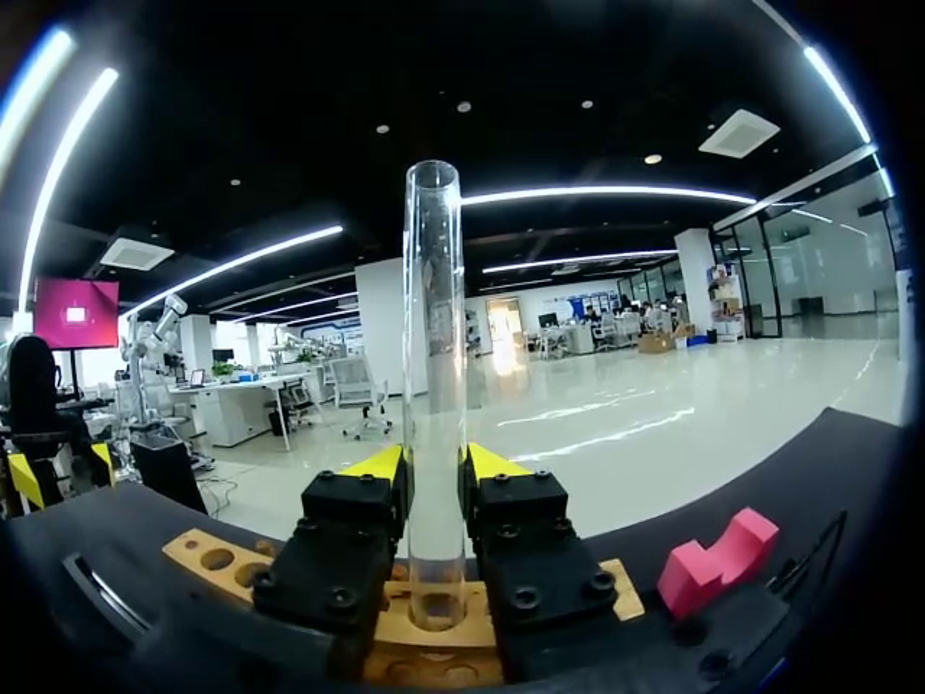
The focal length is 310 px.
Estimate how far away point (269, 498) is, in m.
1.676
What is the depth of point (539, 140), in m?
2.710
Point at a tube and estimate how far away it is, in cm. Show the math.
Position in the image: (435, 310)
Endpoints: (403, 395), (464, 395)
Apparent size = 464 − 403 = 61 px
Physical size ≈ 2.0 cm
Depth = focal length × physical size ÷ apparent size = 310 × 2.0 ÷ 61 = 10.2 cm
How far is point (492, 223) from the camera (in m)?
4.837
